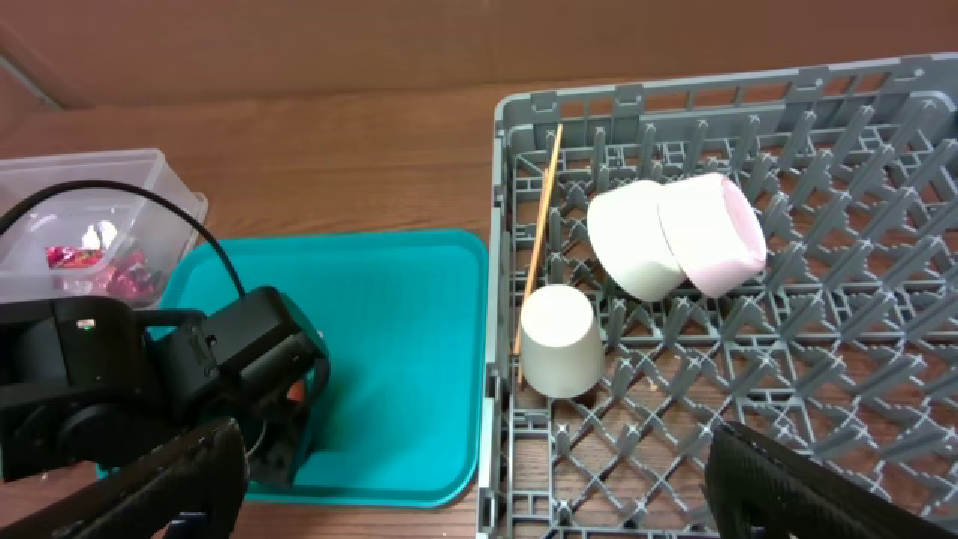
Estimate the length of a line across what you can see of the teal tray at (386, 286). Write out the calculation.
Physical size ≈ 30.9 cm
Edges: (354, 233), (365, 504)
Apparent size = √((365 − 354)² + (504 − 233)²) = 271 px
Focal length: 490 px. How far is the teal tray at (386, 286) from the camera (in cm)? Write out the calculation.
Distance from the camera = focal length × physical size ÷ apparent size = 490 × 30.9 ÷ 271 = 55.9 cm
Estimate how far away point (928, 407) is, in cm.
40.3
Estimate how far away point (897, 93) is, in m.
0.521
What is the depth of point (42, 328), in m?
0.244
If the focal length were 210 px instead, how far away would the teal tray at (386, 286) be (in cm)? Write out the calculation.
Distance from the camera = focal length × physical size ÷ apparent size = 210 × 30.9 ÷ 271 = 23.9 cm
